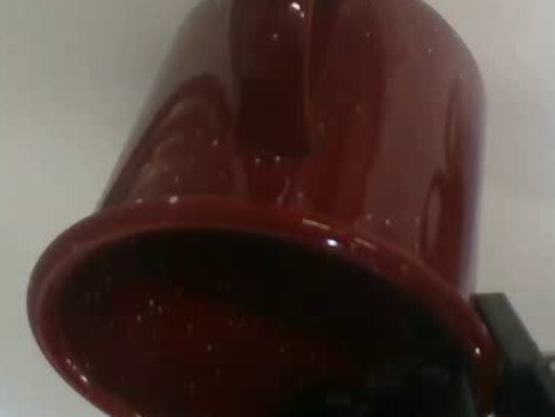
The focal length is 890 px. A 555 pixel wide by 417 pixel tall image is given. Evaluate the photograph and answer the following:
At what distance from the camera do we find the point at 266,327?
22.1 cm

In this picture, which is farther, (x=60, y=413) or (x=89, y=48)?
(x=60, y=413)

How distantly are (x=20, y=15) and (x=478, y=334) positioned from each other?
25.9 cm

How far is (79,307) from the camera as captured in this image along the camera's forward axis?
7.27 inches

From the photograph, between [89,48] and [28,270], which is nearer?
[89,48]

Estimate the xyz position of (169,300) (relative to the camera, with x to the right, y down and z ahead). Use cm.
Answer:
(-2.5, 2.2, 21.3)

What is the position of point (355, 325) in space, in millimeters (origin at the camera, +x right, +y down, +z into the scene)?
(19, 28, 217)

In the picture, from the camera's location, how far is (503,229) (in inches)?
13.24

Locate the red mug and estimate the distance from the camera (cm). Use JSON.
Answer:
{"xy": [319, 137], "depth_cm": 15.2}

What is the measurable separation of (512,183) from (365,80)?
171mm

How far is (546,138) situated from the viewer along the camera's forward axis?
1.025 ft

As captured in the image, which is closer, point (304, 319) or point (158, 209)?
point (158, 209)

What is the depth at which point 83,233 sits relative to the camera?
0.15 metres

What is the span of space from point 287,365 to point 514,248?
0.499ft

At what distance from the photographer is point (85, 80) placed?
0.36m

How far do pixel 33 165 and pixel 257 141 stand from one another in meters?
0.26

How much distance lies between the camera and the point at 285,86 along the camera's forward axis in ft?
0.47

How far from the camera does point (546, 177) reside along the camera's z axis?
12.60 inches
